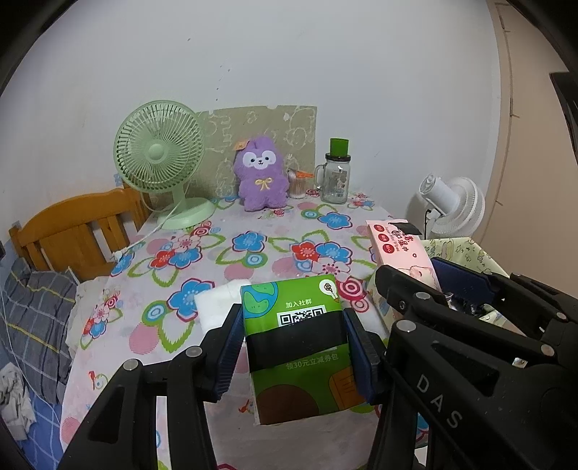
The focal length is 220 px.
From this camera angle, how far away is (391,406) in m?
0.050

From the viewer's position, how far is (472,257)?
0.292m

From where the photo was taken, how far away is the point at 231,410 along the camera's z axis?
0.641 ft

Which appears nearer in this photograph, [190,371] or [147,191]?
[190,371]

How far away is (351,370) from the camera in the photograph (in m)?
0.091

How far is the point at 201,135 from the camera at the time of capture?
413 millimetres

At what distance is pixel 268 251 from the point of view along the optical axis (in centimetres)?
44.0

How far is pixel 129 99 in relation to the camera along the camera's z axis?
0.421 metres

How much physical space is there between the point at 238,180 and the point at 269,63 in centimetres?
39.9

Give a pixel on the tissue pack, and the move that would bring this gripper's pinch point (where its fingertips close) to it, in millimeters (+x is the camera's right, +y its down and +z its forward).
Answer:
(294, 347), offset (2, 9, -34)

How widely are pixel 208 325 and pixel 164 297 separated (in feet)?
0.405

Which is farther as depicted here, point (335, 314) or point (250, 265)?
point (250, 265)

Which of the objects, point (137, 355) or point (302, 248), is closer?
point (137, 355)

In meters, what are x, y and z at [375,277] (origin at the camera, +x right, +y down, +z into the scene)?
(0.053, 0.015, 0.133)

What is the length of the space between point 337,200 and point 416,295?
0.574m

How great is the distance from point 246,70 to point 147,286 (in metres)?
0.626

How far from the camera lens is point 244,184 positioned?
0.574m

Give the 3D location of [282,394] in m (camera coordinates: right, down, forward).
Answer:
(-0.004, 0.064, 0.086)
